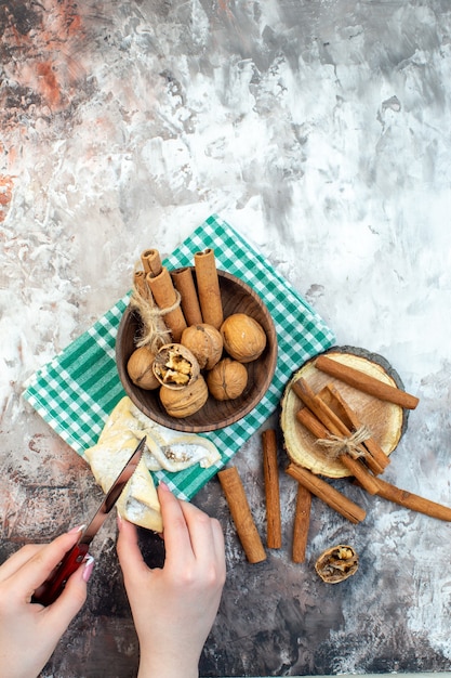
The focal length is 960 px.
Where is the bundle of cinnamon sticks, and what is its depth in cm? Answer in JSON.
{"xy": [176, 295], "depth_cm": 84.0}
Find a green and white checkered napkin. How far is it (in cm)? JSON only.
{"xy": [102, 387], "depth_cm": 92.8}
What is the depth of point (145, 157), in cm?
96.8
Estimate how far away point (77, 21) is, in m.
0.971
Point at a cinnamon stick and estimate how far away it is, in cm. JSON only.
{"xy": [272, 490], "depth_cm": 93.6}
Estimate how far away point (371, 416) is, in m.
0.921
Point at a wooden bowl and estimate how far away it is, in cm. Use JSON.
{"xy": [211, 408], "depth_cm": 88.1}
